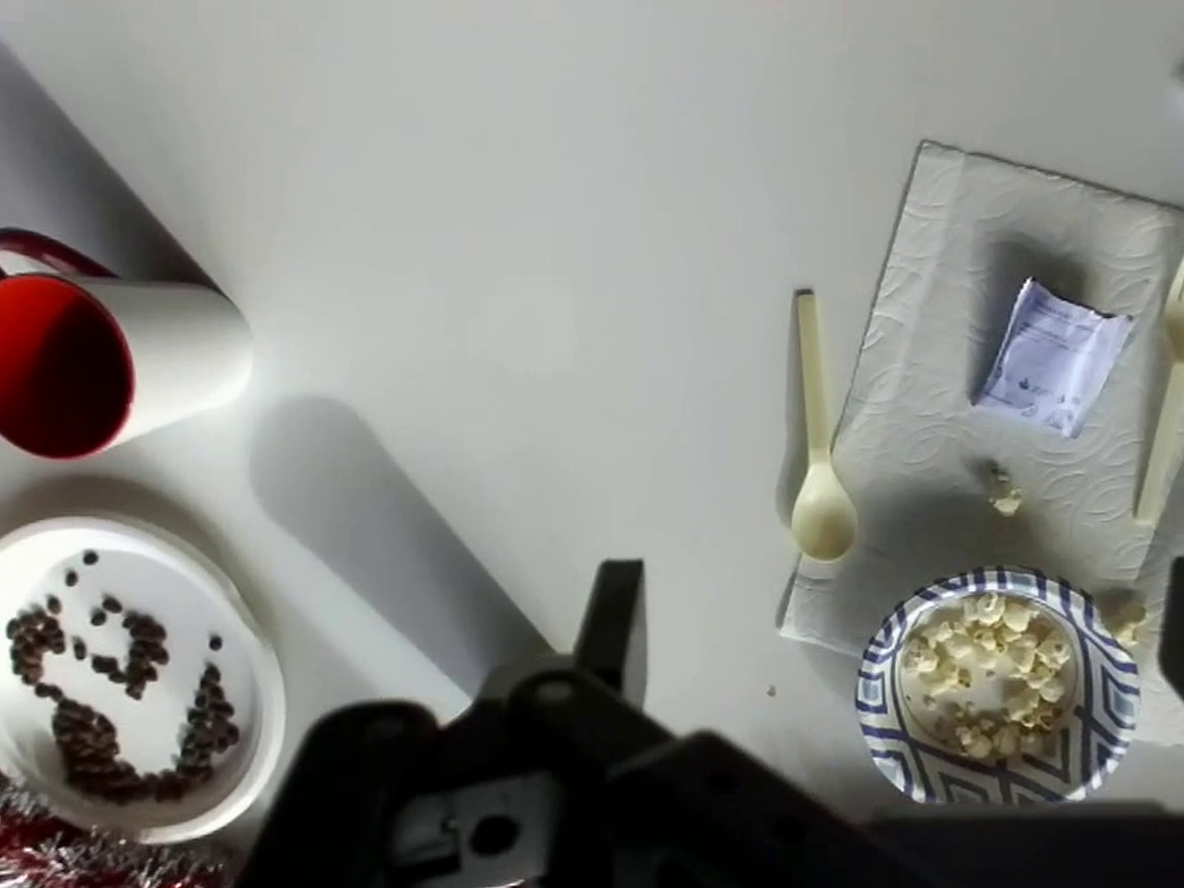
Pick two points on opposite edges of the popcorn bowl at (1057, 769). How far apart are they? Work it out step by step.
Physical size: about 14.7 cm
Edge pixels: (857, 686), (1138, 686)
Size in pixels = 1138 - 857 = 281 px
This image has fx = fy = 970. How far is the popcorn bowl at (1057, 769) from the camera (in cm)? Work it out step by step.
Depth = focal length * physical size / size in pixels = 970 * 14.7 / 281 = 50.7 cm
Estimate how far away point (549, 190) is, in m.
0.521
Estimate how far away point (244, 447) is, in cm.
58.0
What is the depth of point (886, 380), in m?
0.522
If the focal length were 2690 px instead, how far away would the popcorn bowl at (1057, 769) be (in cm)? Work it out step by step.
Depth = focal length * physical size / size in pixels = 2690 * 14.7 / 281 = 140.7 cm
